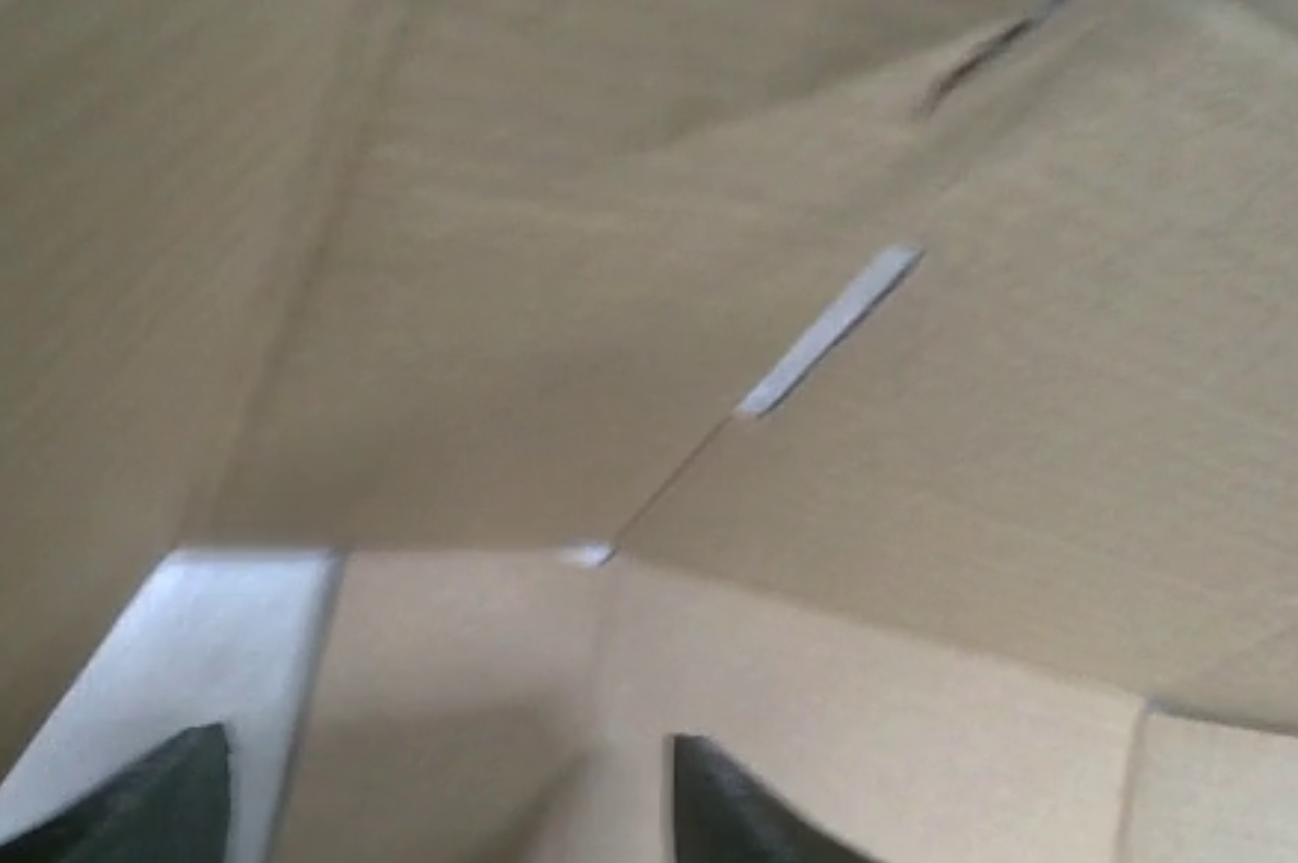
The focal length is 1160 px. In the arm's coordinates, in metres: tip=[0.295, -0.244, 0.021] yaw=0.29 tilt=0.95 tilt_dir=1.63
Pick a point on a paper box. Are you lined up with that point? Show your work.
Paper box: pixel (388, 208)
Where the gripper would land if lowered straight down: (418, 751)
Error right in the image ~ -0.017 m
Error up in the image ~ 0.055 m
Image right, in the arm's axes = (cos(yaw), sin(yaw)) = (cos(0.29), sin(0.29)) = (0.958, 0.286)
Image up, in the arm's axes = (-sin(yaw), cos(yaw)) = (-0.286, 0.958)
Move = error right * image right + error up * image up = -0.017 * (0.958, 0.286) + 0.055 * (-0.286, 0.958) = (-0.032, 0.048) m
New position = tip + move = (0.295, -0.244) + (-0.032, 0.048) = (0.263, -0.196) m
Distance to move = sqrt((-0.032)**2 + 0.048**2) = 0.058 m
Lined up (within 0.02 m)? 0.058 >= 0.02, so no
